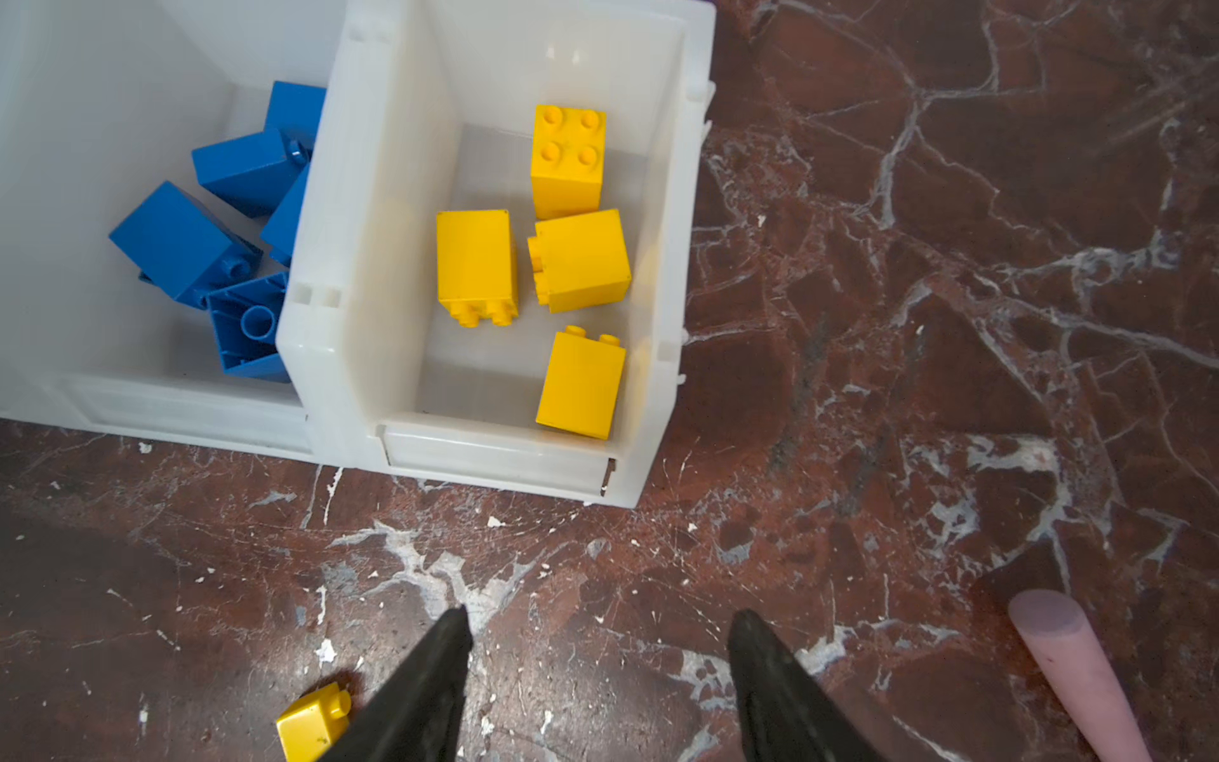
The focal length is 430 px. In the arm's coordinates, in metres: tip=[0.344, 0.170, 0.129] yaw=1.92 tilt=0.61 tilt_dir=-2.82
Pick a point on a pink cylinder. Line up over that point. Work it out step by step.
Pink cylinder: pixel (1074, 665)
Spot straight below the gripper: (584, 528)
Gap right in the picture ≈ 0.216 m
Gap up in the picture ≈ -0.052 m
Picture right, in the arm's axes = (cos(yaw), sin(yaw)) = (cos(1.92), sin(1.92)) = (-0.342, 0.940)
Picture up, in the arm's axes = (-sin(yaw), cos(yaw)) = (-0.940, -0.342)
Move = gap right × picture right + gap up × picture up = 0.216 × (-0.342, 0.940) + (-0.052) × (-0.940, -0.342) = (-0.025, 0.221) m
New position = tip + move = (0.344, 0.170) + (-0.025, 0.221) = (0.319, 0.391) m
Distance to move = √((-0.025)² + 0.221²) = 0.222 m
Lined up before the move (within 0.02 m)? 0.222 ≥ 0.02, so no
